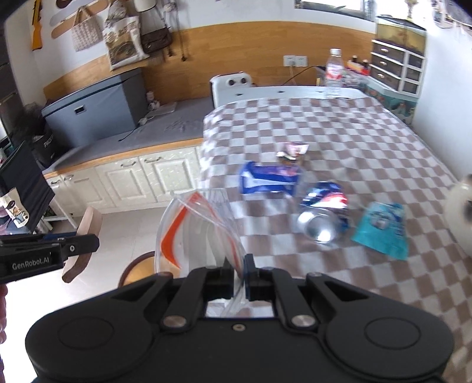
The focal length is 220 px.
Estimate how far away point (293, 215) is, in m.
0.37
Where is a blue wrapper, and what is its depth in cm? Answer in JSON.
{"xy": [256, 178], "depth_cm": 39.0}
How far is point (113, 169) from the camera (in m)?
1.16
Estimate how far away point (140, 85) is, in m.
1.22
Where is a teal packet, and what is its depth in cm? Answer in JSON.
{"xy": [380, 229], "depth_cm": 29.3}
